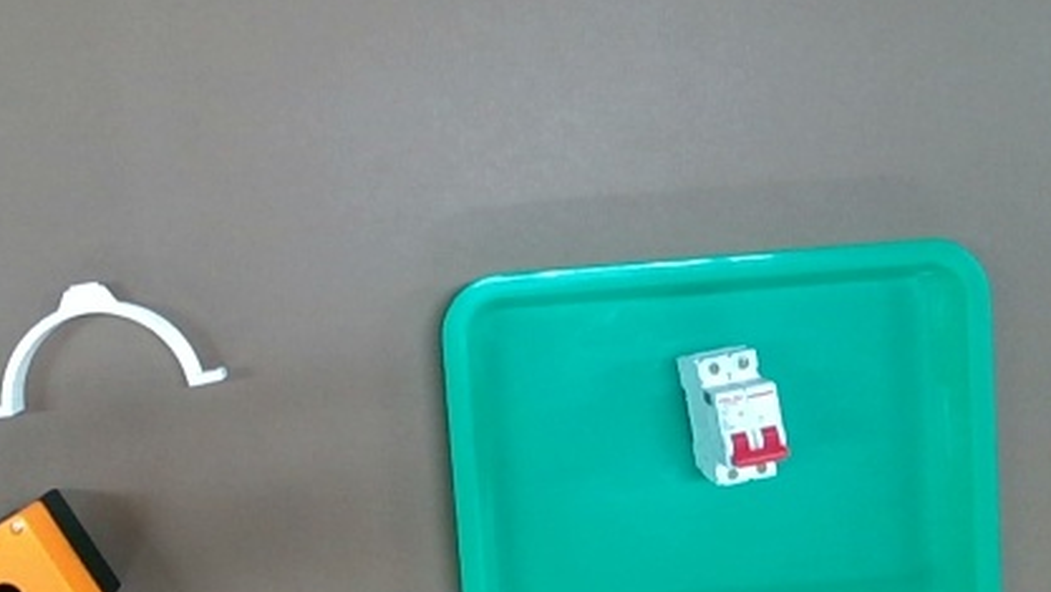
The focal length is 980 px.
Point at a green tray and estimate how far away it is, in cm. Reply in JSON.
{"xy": [850, 560], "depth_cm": 62.3}
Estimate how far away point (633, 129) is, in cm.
60.3
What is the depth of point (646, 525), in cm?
62.1
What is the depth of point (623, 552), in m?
0.622
